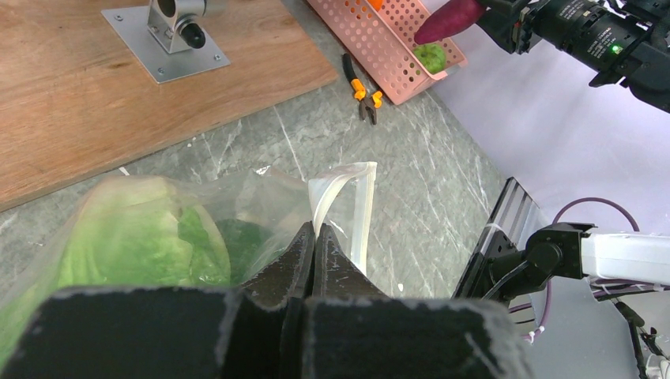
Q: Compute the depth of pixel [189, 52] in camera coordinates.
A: 0.396 m
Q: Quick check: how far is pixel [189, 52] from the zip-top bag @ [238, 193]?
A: 0.183 m
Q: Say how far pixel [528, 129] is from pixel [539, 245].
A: 0.321 m
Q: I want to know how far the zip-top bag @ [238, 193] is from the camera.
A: 0.356 m
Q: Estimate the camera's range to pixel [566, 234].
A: 0.440 m
